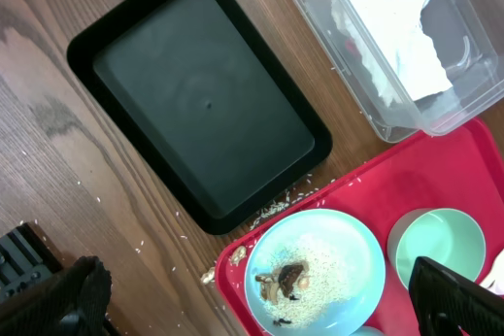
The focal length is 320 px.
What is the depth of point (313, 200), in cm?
41.9
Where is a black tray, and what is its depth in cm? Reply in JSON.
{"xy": [176, 65], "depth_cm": 38.9}
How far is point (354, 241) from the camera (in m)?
0.422
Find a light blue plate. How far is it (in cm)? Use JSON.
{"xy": [333, 225], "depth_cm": 41.7}
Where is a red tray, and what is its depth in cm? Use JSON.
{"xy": [439, 171], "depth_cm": 43.2}
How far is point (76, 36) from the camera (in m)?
0.374
